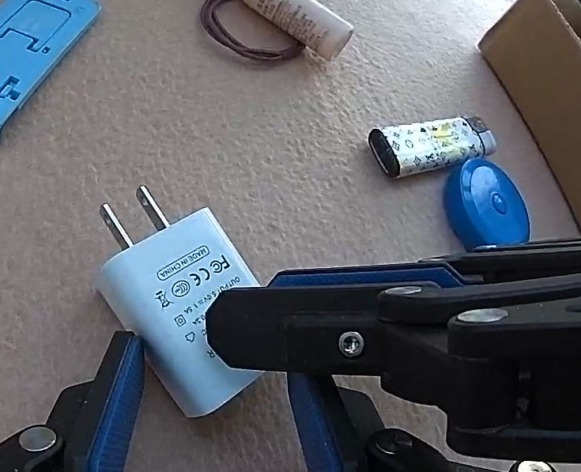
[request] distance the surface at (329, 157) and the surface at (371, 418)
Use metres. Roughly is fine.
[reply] 0.12 m.
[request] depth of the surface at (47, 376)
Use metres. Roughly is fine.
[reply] 0.11 m.
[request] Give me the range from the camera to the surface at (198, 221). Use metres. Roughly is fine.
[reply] 0.13 m.
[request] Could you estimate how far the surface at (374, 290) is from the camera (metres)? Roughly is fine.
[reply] 0.09 m.
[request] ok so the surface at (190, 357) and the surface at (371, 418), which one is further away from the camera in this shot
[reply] The surface at (190, 357).
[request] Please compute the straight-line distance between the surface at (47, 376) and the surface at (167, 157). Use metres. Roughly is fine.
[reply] 0.08 m.
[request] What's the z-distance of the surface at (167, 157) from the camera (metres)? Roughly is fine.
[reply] 0.16 m.
